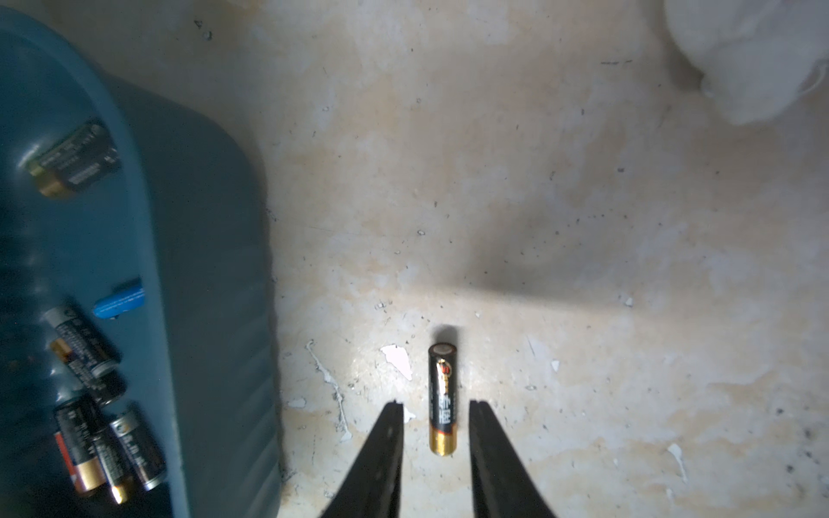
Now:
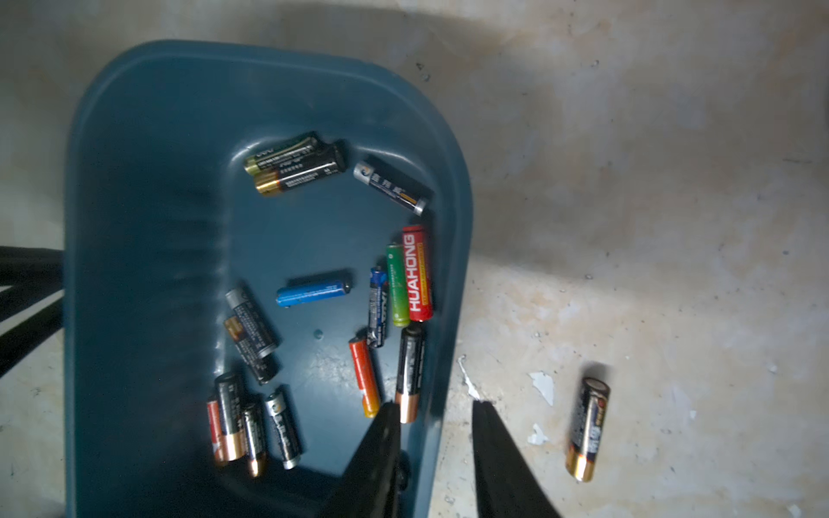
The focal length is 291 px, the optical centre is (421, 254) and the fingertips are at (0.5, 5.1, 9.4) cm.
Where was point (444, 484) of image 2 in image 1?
[320, 479]
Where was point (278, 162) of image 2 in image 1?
[62, 158]
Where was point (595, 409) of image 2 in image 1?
[441, 376]
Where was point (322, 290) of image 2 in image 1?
[137, 293]
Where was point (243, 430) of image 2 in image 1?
[97, 457]
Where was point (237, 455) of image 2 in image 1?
[96, 483]
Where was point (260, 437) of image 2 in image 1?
[118, 461]
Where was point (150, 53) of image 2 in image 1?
out of view
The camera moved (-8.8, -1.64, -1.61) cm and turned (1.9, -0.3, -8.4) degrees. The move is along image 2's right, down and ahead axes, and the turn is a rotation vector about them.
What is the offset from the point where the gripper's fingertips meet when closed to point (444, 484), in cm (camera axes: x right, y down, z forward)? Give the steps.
Match in image 1: (320, 479)
Lens distortion: small
Without the rotation = (320, 479) rotated by (-1.9, 0.3, 8.4) degrees = (286, 477)
Disparity in x = 286 - 444 = -158 px
Pixels from centre = 286 - 421 = -135 px
Depth = (focal length * move right - pixels from centre * move ahead) / disparity = (291 * (-8.8) - (-135) * (-1.61)) / (-158) = (-2560.8 - 217.35) / (-158) = -2778.15 / (-158) = 17.6 cm
Right of the camera ~ 1.4 cm
Down from the camera ~ 13.0 cm
From the fingertips = (right, down, depth) - fingertips = (1.4, 13.0, 17.6) - (0.5, 5.1, 9.4) = (0.9, 7.9, 8.2) cm
Would the fingertips close on that exact spot? no
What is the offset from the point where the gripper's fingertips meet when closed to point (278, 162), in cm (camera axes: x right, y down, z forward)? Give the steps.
Match in image 1: (62, 158)
Lens distortion: small
Without the rotation = (62, 158) rotated by (-1.9, 0.3, 8.4) degrees = (87, 119)
Disparity in x = 87 - 278 = -191 px
Pixels from centre = 87 - 421 = -334 px
Depth = (focal length * move right - pixels from centre * move ahead) / disparity = (291 * (-8.8) - (-334) * (-1.61)) / (-191) = (-2560.8 - 537.74) / (-191) = -3098.54 / (-191) = 16.2 cm
Right of the camera ~ -8.0 cm
Down from the camera ~ -4.8 cm
From the fingertips = (right, down, depth) - fingertips = (-8.0, -4.8, 16.2) - (0.5, 5.1, 9.4) = (-8.5, -9.9, 6.8) cm
Would the fingertips close on that exact spot? no
